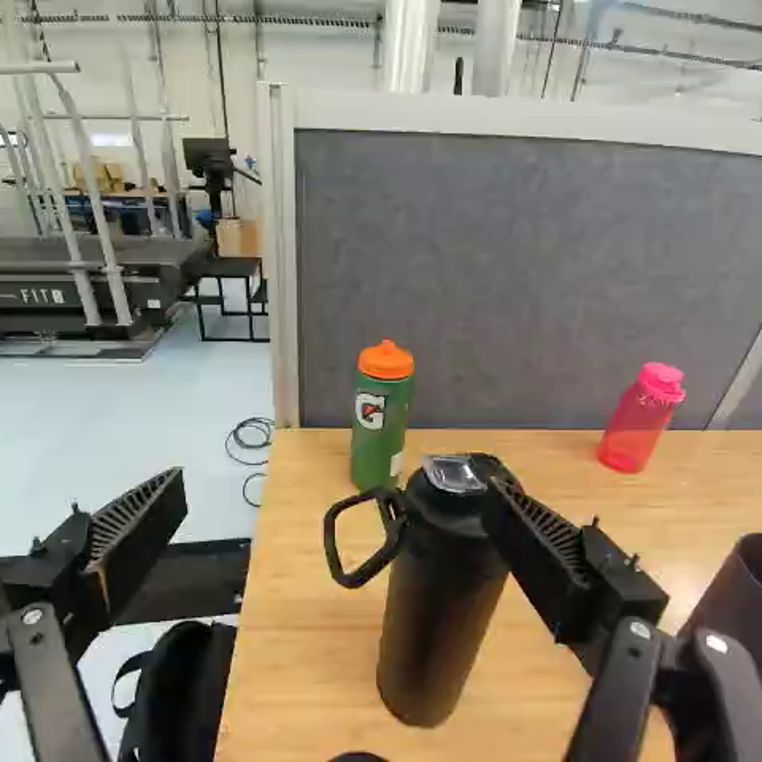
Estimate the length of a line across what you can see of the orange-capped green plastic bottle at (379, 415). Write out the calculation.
Physical size ≈ 6.9 cm
Edge pixels: (354, 413), (407, 418)
Size in pixels = √((407 - 354)² + (418 - 413)²) = 53 px
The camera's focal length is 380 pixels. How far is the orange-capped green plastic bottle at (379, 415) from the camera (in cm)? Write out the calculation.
Distance from the camera = focal length × physical size / size in pixels = 380 × 6.9 / 53 = 49.5 cm
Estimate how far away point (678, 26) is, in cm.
428.9
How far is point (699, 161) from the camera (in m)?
0.52
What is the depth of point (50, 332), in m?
2.70
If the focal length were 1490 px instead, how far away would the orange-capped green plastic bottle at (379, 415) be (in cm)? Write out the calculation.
Distance from the camera = focal length × physical size / size in pixels = 1490 × 6.9 / 53 = 194.0 cm
